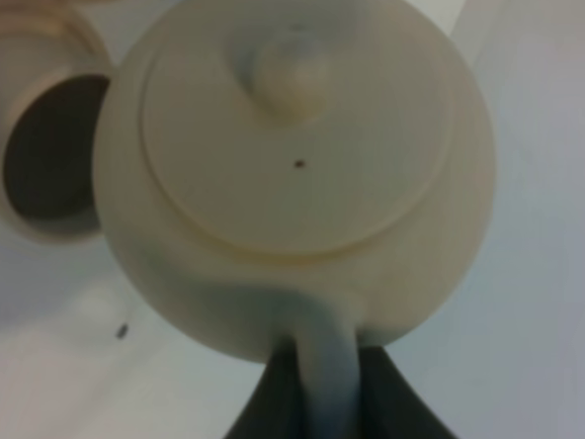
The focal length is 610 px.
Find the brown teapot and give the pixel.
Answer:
[299, 161]

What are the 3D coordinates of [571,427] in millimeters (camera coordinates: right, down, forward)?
(200, 150, 444)

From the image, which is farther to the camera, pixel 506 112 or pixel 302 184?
pixel 506 112

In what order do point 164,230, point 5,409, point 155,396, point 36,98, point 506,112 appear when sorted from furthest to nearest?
point 506,112
point 155,396
point 5,409
point 36,98
point 164,230

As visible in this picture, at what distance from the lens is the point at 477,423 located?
0.462 metres

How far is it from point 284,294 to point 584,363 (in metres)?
0.390

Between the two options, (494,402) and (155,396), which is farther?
(494,402)

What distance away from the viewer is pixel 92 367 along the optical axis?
1.002 feet

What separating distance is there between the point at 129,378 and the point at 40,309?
85mm

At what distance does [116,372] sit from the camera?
1.054 ft

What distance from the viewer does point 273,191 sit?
127 mm

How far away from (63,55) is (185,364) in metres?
0.229

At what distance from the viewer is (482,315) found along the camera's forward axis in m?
0.459

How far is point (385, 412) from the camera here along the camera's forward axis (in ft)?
0.297

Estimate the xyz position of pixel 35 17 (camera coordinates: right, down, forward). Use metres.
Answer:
(-0.078, -0.062, 0.192)

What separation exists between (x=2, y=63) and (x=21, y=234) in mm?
47

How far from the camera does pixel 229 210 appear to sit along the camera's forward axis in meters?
0.126

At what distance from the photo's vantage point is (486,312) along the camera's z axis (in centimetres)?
45.8
